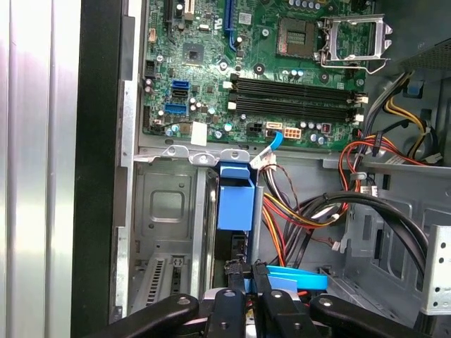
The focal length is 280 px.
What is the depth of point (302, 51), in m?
0.305
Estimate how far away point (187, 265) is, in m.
0.295
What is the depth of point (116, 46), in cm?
13.5
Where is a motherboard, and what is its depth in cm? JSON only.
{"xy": [230, 66], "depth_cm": 29.8}
